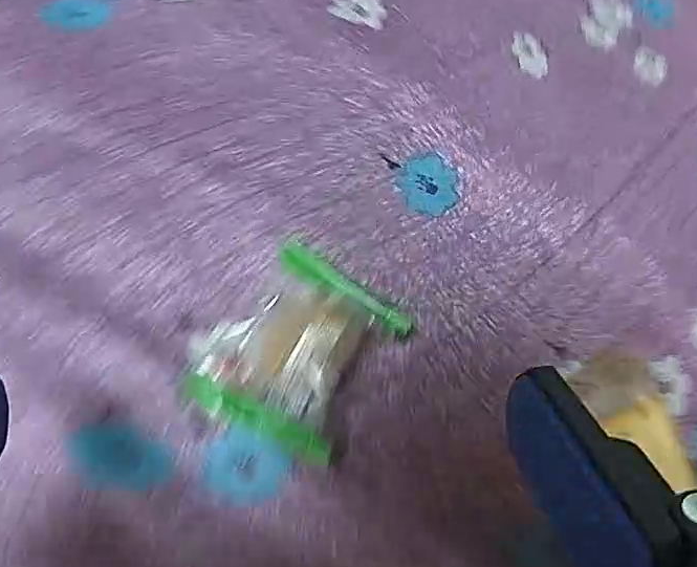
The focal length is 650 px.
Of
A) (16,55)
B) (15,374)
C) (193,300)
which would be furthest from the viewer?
(16,55)

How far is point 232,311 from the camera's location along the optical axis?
0.580 feet

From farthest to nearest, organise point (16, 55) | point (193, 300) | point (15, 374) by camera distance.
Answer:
point (16, 55)
point (193, 300)
point (15, 374)

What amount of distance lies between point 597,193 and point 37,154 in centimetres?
19.9

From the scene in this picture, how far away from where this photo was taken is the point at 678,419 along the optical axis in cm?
19.5

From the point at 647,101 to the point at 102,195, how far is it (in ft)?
0.761

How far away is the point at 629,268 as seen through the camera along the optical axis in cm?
21.7

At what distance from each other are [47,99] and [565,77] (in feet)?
0.679

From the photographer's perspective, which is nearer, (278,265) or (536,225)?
(278,265)

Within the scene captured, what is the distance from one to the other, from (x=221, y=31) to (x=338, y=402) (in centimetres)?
14.5

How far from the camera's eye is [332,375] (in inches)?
6.28

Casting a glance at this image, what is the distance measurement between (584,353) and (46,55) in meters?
0.213

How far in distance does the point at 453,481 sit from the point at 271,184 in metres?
0.105

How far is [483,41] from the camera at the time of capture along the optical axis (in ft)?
0.839

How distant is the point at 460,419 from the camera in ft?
0.586

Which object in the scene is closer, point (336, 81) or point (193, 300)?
point (193, 300)

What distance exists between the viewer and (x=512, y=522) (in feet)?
0.551

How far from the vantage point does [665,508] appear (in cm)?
7.7

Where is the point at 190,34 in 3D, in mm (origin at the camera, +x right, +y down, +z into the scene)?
(-58, -93, 223)

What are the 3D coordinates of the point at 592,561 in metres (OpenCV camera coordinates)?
(0.036, 0.041, 0.084)

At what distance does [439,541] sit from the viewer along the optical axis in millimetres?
161

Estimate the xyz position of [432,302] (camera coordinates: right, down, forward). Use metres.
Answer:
(0.025, 0.006, 0.194)

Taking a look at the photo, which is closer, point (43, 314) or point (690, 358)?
point (43, 314)
